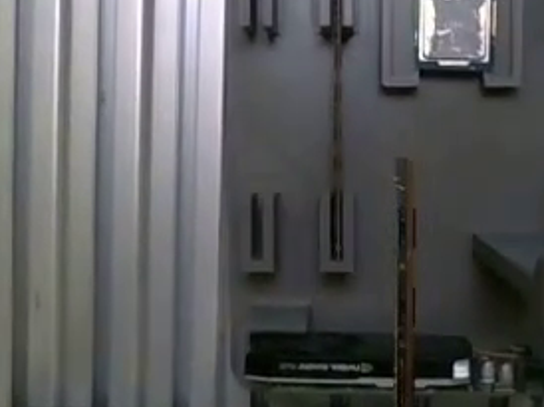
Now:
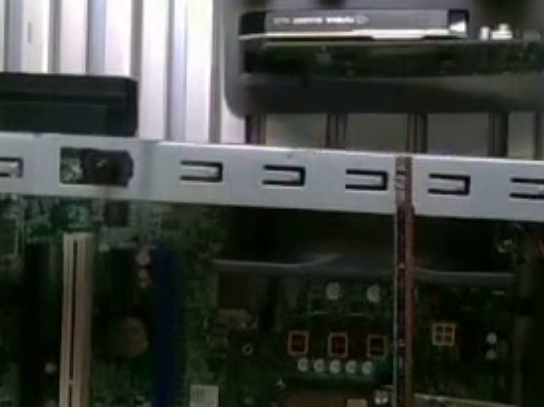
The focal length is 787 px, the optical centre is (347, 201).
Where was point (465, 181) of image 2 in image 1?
out of view
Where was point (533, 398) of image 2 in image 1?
out of view
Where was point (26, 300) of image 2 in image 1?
out of view
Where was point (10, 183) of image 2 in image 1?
out of view
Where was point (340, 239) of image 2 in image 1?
out of view
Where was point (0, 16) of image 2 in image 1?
[7, 285]
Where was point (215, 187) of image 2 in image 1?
out of view
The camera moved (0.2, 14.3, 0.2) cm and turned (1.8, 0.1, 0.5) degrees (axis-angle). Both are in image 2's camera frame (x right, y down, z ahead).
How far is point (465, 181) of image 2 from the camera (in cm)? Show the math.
Same point in image 1: out of view, so can't triangulate
Estimated depth ≈ 21.0 cm
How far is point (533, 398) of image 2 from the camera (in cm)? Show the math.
Same point in image 1: out of view, so can't triangulate
Estimated depth ≈ 35.8 cm
